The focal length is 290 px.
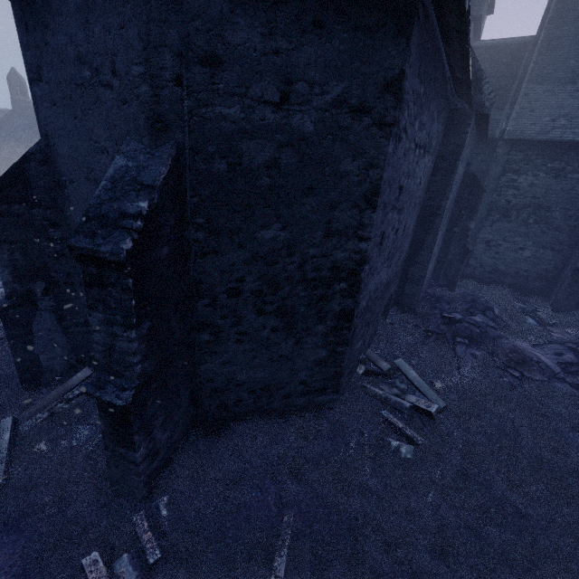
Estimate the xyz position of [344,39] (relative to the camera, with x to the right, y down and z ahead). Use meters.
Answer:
(0.68, -3.12, 3.61)

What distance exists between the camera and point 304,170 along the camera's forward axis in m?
4.11

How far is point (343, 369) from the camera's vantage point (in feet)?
19.7

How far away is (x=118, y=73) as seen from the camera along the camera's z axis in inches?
134

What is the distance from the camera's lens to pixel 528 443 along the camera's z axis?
5.96m

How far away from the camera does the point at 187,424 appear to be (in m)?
5.21

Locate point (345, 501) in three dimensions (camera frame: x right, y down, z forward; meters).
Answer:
(0.87, 3.31, 4.52)

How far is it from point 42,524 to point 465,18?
344 inches

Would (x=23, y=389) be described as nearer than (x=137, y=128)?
No

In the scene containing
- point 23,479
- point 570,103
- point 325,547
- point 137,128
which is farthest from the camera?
point 570,103

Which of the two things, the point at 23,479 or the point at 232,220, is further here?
the point at 23,479

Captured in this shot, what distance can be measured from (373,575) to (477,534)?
6.51 ft

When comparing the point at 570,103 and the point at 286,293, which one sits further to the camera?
the point at 570,103

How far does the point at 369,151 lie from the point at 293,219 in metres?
1.50

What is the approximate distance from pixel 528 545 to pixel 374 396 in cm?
312

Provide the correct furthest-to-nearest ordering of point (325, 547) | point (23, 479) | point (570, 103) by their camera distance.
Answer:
point (570, 103), point (23, 479), point (325, 547)

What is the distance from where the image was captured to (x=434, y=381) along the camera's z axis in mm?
7297

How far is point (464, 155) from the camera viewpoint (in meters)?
9.70

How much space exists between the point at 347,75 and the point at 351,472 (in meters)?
5.96

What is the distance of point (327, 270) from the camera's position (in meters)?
4.91

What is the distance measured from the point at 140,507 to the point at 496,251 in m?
16.6

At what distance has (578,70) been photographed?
479 inches

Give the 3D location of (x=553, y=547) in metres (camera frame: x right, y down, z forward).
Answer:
(3.83, 3.75, 4.21)
